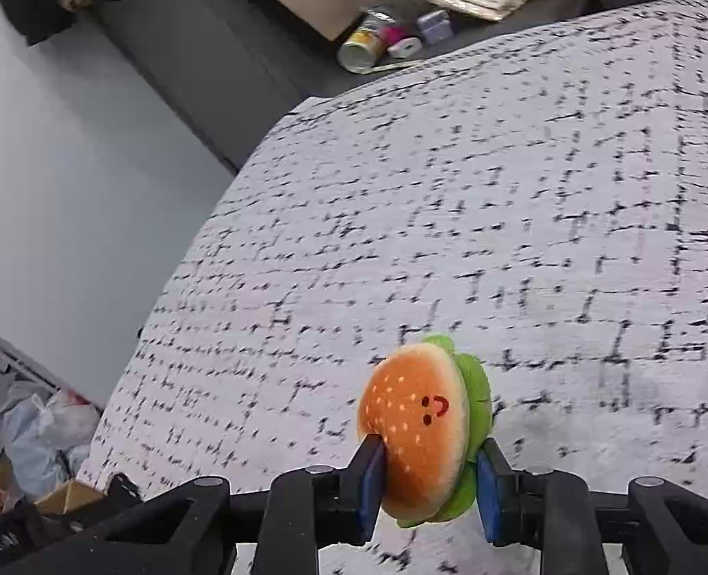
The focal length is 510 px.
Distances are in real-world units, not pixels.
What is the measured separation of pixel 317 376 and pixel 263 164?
0.404m

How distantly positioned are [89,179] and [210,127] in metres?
0.450

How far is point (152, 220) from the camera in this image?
5.128ft

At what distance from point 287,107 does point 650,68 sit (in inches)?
48.97

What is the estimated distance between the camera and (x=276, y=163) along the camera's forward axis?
2.106ft

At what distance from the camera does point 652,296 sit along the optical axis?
0.701ft

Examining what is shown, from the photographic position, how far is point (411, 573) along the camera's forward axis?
20.9 centimetres

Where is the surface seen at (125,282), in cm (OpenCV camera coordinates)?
(-71.6, -2.6, 149.0)

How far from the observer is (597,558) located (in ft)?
0.193

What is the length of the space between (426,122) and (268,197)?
0.208 m

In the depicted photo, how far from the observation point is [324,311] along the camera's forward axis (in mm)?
382

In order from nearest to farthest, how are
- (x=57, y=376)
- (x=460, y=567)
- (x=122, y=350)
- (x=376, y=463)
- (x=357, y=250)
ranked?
(x=376, y=463) < (x=460, y=567) < (x=357, y=250) < (x=57, y=376) < (x=122, y=350)

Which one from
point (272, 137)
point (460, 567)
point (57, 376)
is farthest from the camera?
point (57, 376)

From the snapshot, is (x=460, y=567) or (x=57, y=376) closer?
(x=460, y=567)

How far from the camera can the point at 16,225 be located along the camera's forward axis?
4.016ft

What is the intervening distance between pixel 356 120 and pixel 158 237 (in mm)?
1190

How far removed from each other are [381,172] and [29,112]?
4.376 ft

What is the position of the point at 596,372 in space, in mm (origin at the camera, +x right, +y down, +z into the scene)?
(107, 37, 207)

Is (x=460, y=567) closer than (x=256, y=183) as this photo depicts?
Yes

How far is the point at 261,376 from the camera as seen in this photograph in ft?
1.266

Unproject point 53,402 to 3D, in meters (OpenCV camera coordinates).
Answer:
(-0.913, 0.319, 1.318)

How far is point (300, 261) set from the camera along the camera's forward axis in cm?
46.1

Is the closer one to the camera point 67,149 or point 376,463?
point 376,463
